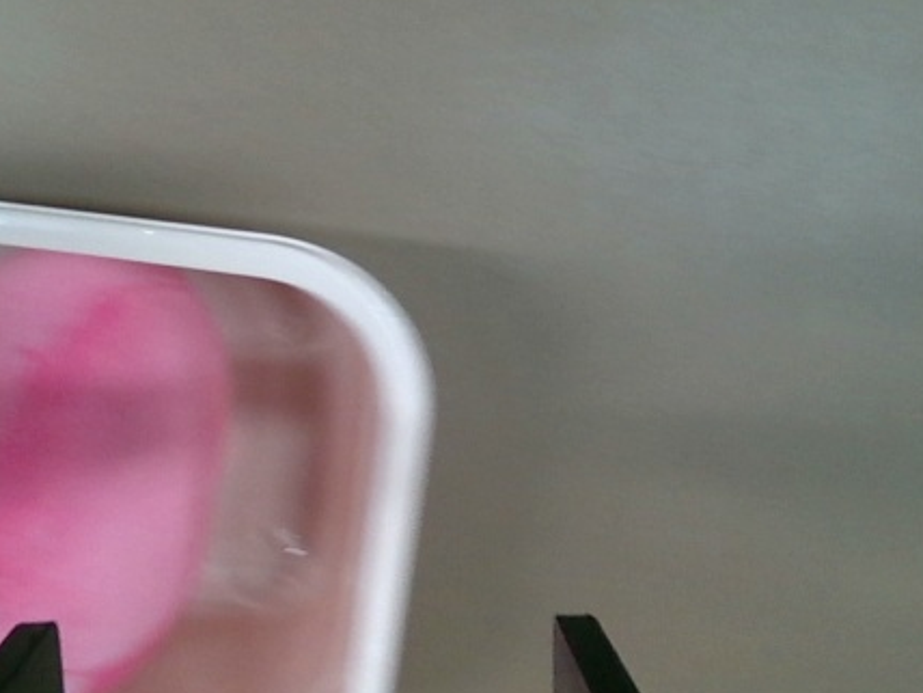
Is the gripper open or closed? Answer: It is open.
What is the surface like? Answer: It is a plain, smooth, greyish-beige surface.
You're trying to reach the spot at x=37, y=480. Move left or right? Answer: Left
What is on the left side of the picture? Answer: It is a white-rimmed container with rounded corners and a smooth pink object inside.
